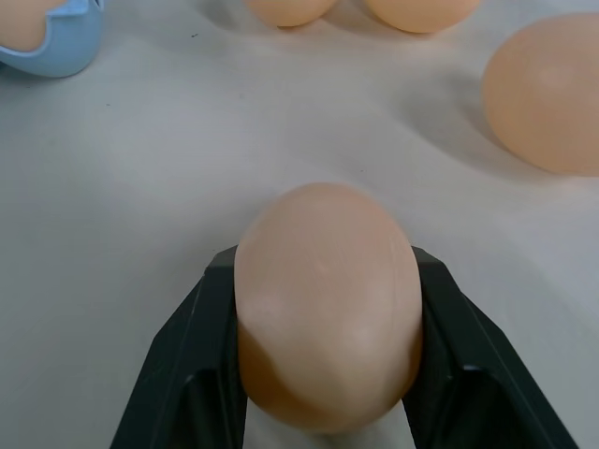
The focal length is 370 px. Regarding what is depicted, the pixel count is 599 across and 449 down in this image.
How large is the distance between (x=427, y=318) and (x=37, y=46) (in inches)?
6.28

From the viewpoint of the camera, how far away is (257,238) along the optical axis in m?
0.07

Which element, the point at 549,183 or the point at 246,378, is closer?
the point at 246,378

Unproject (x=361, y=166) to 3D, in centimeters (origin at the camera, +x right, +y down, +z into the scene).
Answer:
(2.3, -2.0, 12.8)

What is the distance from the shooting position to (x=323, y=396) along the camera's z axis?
0.06 meters

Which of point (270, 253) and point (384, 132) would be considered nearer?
point (270, 253)

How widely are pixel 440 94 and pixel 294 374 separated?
0.411ft

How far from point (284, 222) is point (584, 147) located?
0.304ft

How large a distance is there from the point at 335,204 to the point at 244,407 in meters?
0.04

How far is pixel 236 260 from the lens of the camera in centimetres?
7.3

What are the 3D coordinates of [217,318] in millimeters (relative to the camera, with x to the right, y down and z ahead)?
(-13, 16, 61)

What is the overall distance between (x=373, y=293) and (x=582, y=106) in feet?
0.28

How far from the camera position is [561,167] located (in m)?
0.11

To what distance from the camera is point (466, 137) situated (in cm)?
13.2

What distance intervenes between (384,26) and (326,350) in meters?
0.16

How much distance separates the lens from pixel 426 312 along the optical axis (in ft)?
0.22

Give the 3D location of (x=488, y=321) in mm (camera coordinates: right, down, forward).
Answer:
(33, 17, 62)

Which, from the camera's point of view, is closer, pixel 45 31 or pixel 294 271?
pixel 294 271

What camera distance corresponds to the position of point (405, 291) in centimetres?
6.6

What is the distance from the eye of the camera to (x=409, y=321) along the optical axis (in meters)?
0.06

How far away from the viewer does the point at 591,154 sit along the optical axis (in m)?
0.10
